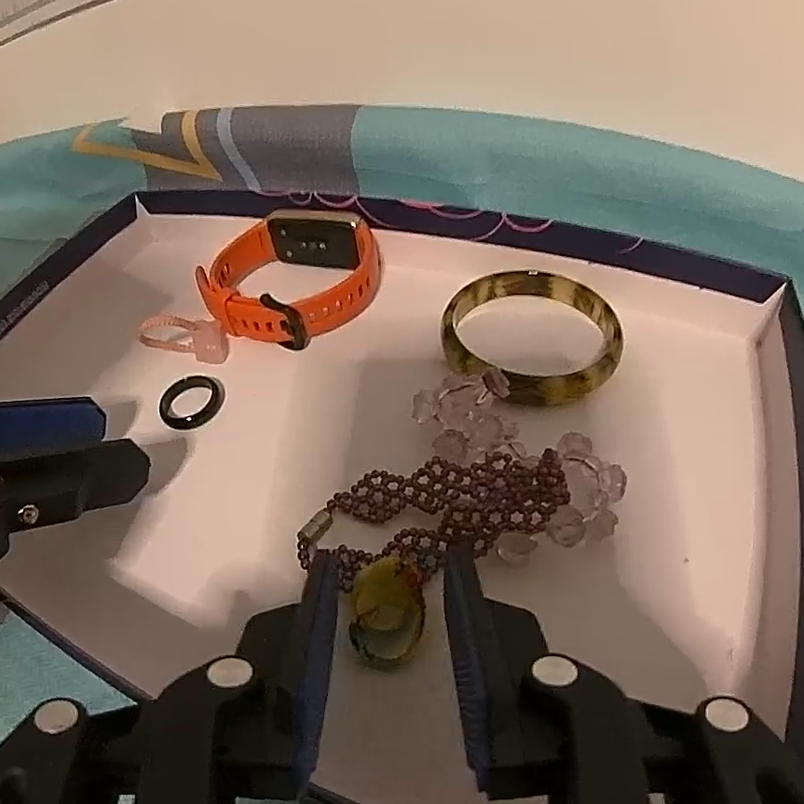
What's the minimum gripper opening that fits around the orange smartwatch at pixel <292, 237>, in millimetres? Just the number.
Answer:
67
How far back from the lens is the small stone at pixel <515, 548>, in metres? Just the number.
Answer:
0.137
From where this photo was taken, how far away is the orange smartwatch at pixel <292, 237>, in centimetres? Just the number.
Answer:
22.4
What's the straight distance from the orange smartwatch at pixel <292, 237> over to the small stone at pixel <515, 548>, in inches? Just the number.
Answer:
6.1
